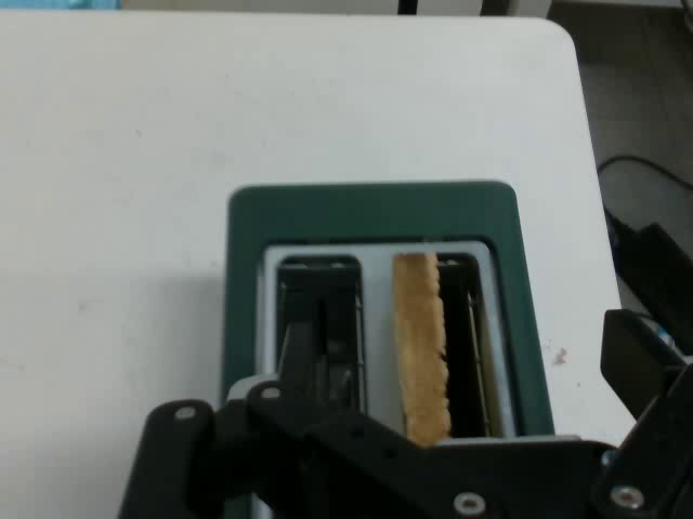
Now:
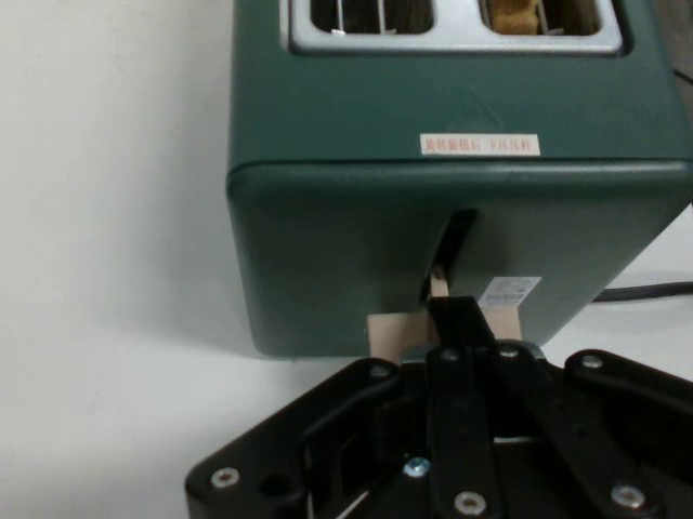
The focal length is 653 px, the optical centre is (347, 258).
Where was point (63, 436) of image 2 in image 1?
out of view
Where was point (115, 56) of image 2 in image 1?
[128, 367]
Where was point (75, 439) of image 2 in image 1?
out of view
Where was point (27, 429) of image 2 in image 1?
out of view
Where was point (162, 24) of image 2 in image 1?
[172, 327]
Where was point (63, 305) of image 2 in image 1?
out of view
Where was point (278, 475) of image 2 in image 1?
on the gripper
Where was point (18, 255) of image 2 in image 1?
out of view
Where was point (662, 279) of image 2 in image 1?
out of view
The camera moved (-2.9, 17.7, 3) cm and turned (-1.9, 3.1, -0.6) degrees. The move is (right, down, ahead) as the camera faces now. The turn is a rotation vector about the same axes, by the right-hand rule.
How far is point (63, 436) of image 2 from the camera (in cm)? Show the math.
Match in image 1: out of view, so can't triangulate
Depth by eye ≈ 30.0 cm
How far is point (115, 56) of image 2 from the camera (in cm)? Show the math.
Match in image 1: (128, 367)
Lens distortion: small
Corrected for the turn = (128, 367) rotated by (1.9, -3.1, 0.6) degrees = (88, 344)
Parallax in y = 344 − 56 = 288 px
Pixels from centre = 344 − 258 = 86 px
Depth = (focal length × move down − pixels from centre × move ahead) ÷ parallax = (653 × 17.7 − 86 × 3) ÷ 288 = (11558.1 − 258) ÷ 288 = 11300.1 ÷ 288 = 39.2 cm
